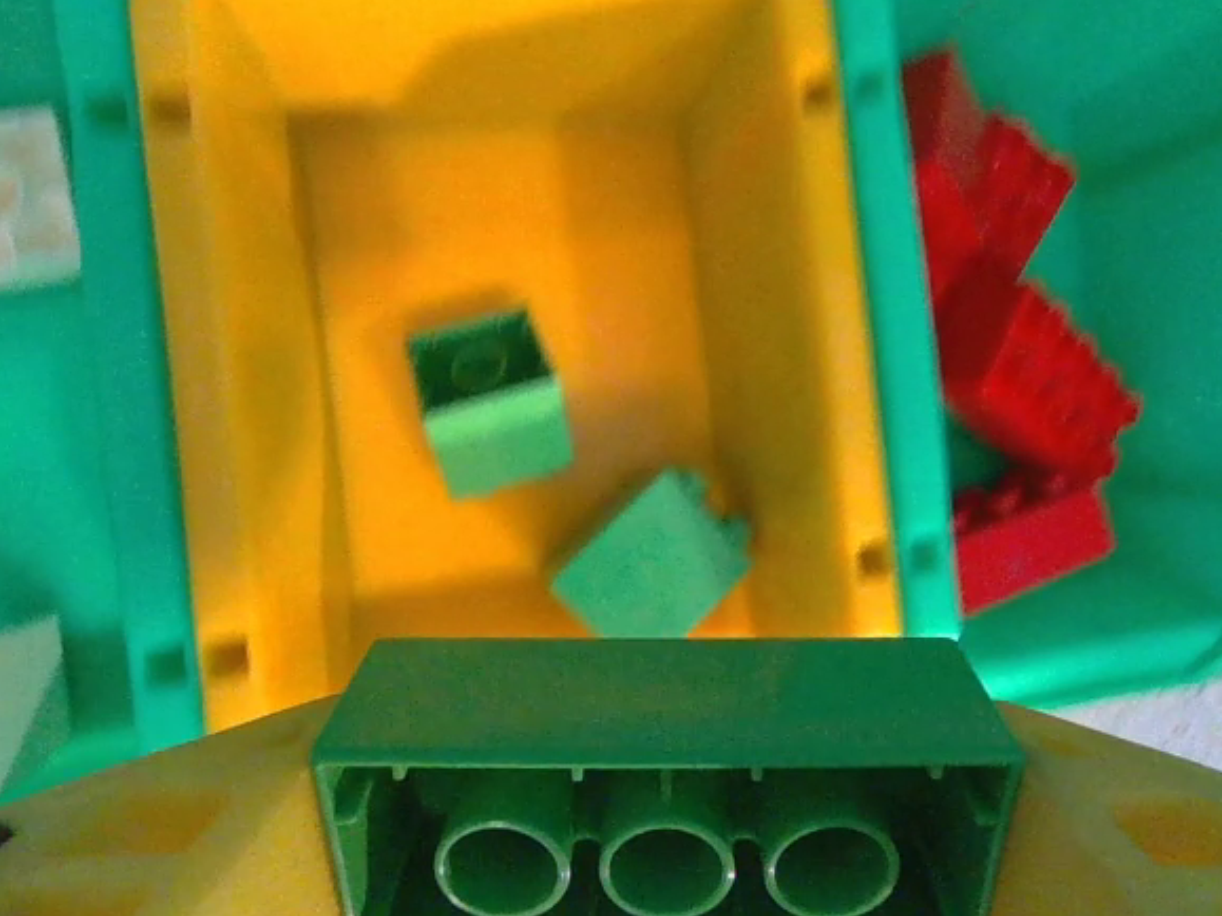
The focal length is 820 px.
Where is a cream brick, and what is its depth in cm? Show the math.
Location: (22, 195)
Endpoints: (29, 108), (29, 288)
Apparent size = 288 − 108 = 180 px
Physical size ≈ 3.7 cm
Distance = focal length × physical size ÷ apparent size = 820 × 3.7 ÷ 180 = 16.9 cm
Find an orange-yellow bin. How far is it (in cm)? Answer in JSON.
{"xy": [233, 361], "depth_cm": 13.9}
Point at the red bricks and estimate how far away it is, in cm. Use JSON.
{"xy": [1014, 387], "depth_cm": 20.0}
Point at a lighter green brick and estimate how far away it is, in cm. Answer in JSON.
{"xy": [655, 556], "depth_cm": 19.0}
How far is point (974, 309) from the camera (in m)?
0.20
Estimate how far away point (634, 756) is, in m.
0.07
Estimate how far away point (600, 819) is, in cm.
8.0
